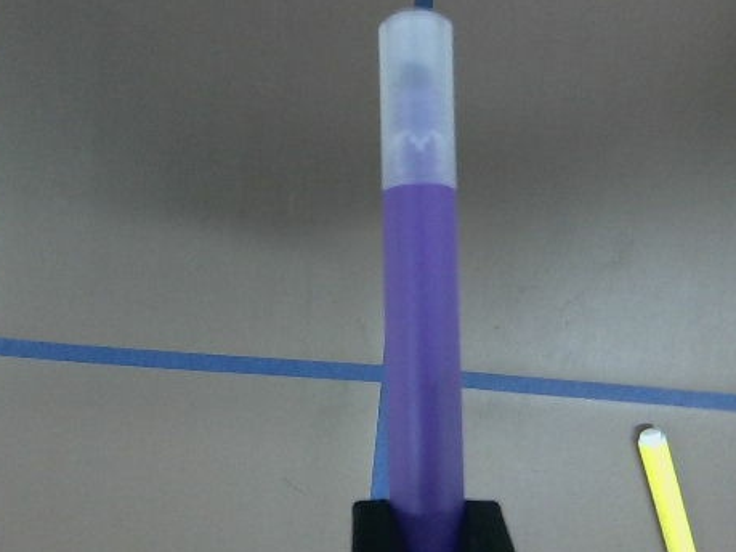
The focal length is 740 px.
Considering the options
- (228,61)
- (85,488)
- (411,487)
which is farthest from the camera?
(85,488)

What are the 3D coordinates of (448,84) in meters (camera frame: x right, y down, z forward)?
(0.018, -0.042, 0.163)

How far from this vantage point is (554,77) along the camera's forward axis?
0.409 metres

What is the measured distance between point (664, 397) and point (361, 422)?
177 millimetres

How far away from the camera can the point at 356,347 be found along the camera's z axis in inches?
16.69

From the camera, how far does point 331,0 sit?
0.401m

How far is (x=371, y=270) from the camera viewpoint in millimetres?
419

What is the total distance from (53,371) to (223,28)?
8.40 inches

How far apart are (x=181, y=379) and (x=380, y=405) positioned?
114 mm

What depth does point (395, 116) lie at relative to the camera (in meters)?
0.160

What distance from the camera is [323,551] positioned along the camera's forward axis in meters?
0.438

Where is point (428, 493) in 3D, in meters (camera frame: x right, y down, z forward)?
(0.012, 0.043, 0.148)

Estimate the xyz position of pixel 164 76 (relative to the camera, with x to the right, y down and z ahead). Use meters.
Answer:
(-0.110, -0.108, 0.403)

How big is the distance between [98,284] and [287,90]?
151 millimetres

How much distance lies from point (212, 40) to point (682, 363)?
32.1 centimetres

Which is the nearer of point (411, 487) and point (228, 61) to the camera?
point (411, 487)

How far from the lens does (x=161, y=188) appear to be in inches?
16.16

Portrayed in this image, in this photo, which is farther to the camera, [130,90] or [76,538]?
[76,538]

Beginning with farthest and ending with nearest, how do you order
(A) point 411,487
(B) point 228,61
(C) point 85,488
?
1. (C) point 85,488
2. (B) point 228,61
3. (A) point 411,487

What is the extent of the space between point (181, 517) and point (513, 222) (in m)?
0.256

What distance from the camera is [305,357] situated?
42.4 centimetres

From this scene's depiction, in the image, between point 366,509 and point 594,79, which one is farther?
point 594,79

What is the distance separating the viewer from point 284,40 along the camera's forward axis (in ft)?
1.322
